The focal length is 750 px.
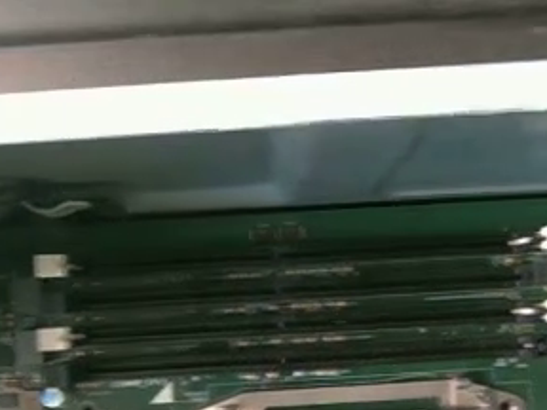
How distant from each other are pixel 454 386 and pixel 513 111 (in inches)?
6.07

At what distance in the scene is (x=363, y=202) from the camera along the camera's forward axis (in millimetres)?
220

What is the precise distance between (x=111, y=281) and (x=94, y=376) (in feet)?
0.095

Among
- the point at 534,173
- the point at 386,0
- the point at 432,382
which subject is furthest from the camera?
the point at 432,382

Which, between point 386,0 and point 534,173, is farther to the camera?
point 534,173

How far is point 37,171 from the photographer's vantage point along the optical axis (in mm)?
183

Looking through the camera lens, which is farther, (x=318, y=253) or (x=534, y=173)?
(x=318, y=253)

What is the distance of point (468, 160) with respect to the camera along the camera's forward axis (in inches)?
6.80

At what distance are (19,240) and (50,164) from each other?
58mm

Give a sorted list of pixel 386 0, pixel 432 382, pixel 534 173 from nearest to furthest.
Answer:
pixel 386 0 < pixel 534 173 < pixel 432 382

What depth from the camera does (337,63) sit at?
79 mm

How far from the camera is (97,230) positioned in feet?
0.742

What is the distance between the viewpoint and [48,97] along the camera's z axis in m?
0.079

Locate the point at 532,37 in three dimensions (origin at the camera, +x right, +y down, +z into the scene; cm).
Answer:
(2.7, -1.7, 8.0)

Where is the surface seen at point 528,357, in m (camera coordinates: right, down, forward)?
(0.076, 0.046, 0.220)

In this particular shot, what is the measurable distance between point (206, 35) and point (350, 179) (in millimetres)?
114

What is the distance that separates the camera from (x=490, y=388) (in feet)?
0.719

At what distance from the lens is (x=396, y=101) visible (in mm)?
79

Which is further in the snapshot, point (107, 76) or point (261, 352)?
point (261, 352)

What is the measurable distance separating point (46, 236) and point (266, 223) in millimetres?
67

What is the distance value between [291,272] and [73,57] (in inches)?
5.93

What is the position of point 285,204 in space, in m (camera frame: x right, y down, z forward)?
(0.004, 0.000, 0.219)

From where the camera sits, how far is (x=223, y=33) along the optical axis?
80mm
